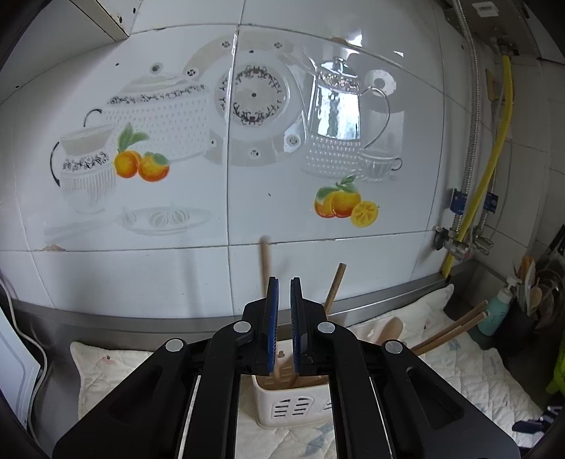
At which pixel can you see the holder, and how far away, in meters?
(290, 404), 0.177 meters

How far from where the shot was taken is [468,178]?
270 millimetres

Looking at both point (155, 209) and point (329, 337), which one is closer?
point (329, 337)

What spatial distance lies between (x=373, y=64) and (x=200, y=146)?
232mm

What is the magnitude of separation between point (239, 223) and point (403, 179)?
23.4 cm

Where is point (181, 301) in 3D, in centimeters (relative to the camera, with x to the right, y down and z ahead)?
(-13.2, 9.5, 25.5)

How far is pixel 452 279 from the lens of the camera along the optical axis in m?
0.394

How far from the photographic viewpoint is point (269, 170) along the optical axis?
0.224 metres

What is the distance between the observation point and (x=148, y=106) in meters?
0.162

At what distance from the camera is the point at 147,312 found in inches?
9.70

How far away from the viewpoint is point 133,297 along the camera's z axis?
0.763ft

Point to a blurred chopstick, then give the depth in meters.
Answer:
(264,265), 0.266 meters

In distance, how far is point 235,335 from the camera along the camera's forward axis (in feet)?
0.240

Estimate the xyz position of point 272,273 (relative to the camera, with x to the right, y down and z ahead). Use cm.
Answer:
(-1.3, 5.6, 27.4)

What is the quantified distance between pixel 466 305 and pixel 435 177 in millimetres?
432

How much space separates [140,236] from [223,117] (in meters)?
0.157

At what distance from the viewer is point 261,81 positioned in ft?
0.606

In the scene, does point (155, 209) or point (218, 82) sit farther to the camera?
point (155, 209)

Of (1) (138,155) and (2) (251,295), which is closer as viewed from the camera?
(1) (138,155)
